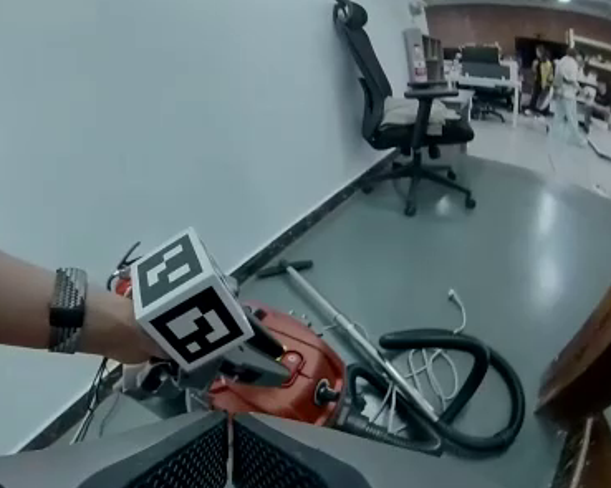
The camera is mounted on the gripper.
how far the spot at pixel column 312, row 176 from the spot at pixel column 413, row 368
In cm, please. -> approximately 100.7 centimetres
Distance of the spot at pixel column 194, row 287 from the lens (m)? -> approximately 0.145 metres
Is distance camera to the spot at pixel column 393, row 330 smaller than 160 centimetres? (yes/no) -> yes
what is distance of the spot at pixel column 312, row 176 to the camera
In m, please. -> approximately 1.357 metres
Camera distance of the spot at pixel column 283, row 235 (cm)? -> approximately 129.7 centimetres
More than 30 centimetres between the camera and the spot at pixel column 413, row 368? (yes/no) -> yes
